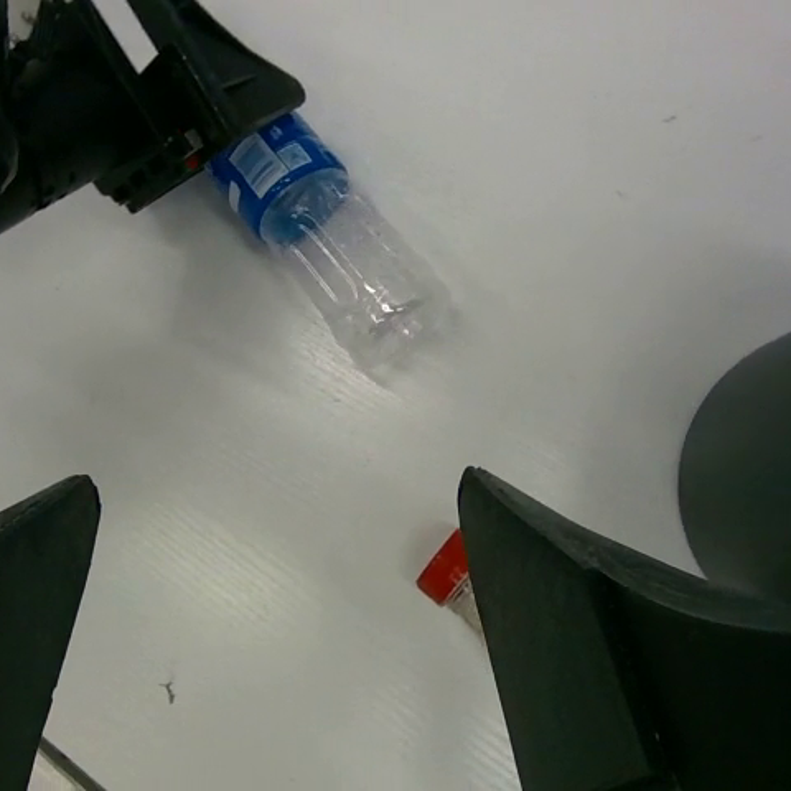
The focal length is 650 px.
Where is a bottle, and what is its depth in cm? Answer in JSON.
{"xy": [379, 297], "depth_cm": 38.4}
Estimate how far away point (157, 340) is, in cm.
41.0
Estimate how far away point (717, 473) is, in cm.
28.7
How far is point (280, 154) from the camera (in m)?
0.35
